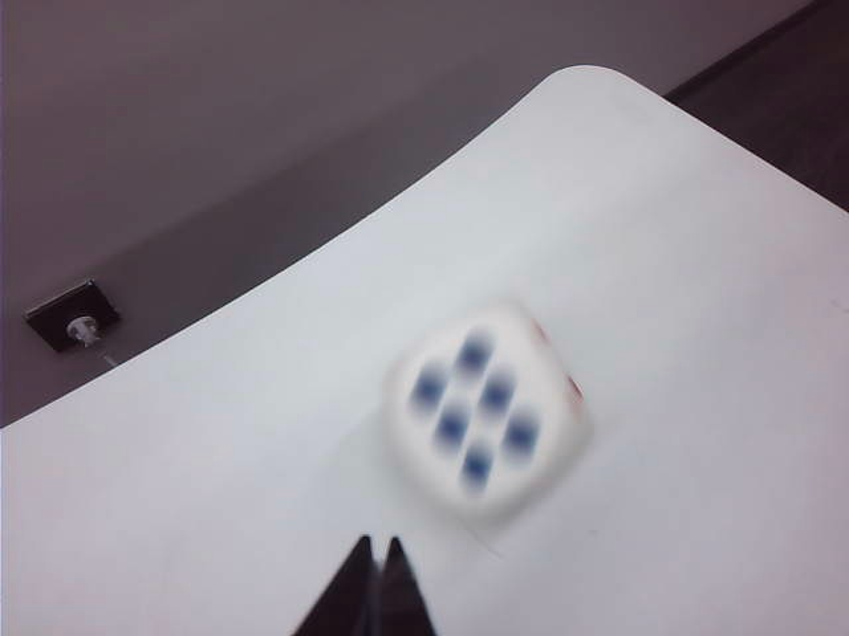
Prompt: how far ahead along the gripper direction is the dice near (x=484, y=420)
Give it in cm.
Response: 22.3 cm

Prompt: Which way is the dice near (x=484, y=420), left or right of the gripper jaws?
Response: Right

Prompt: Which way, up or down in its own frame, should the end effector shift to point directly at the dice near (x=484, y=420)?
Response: Down

